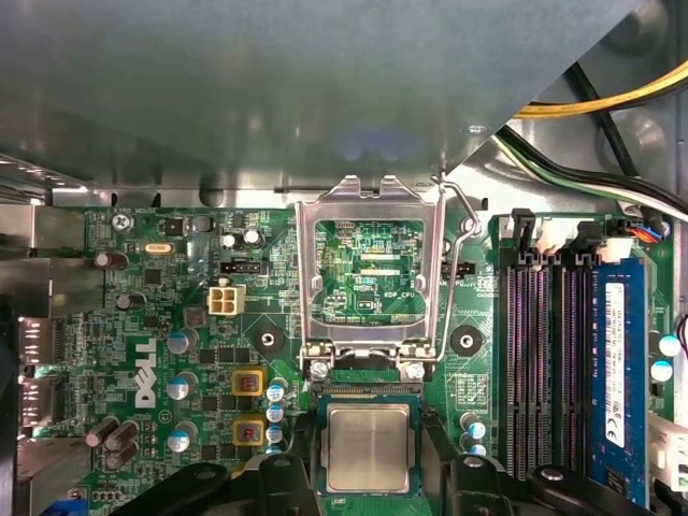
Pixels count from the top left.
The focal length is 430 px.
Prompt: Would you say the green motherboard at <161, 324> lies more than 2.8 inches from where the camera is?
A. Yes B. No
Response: A. Yes

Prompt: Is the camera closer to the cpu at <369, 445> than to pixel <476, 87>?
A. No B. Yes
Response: A. No

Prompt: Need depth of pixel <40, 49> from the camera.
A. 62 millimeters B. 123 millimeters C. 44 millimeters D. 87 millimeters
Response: A. 62 millimeters

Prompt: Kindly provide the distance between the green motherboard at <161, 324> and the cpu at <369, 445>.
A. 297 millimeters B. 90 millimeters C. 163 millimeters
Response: B. 90 millimeters

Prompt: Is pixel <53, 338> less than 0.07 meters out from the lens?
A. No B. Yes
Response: A. No

